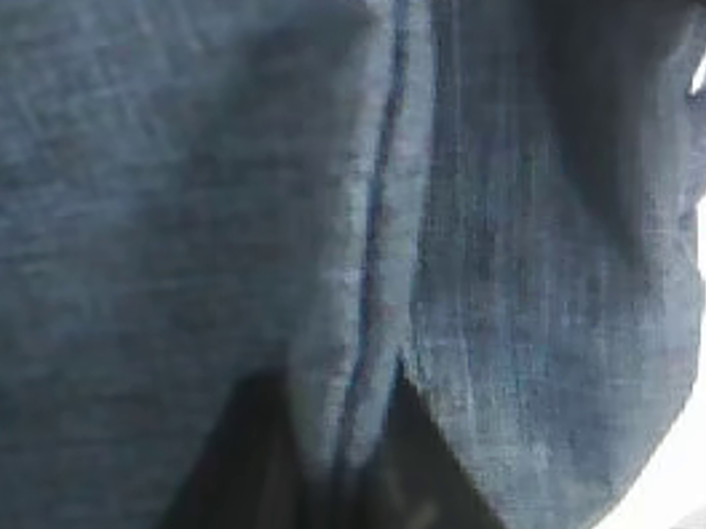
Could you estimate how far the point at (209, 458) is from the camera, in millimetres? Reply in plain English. The range from the camera to the point at (209, 458) is 104 millimetres.
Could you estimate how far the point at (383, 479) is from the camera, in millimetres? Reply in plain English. The range from the camera to the point at (383, 479) is 99 millimetres.
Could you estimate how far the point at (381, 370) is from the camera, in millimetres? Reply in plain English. The range from the camera to the point at (381, 370) is 110 millimetres.
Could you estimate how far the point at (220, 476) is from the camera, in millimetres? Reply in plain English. The range from the camera to the point at (220, 476) is 99 millimetres.
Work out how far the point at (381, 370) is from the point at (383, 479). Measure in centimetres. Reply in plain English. The 3D distance between the point at (381, 370) and the point at (383, 479) comes to 1.2 centimetres.
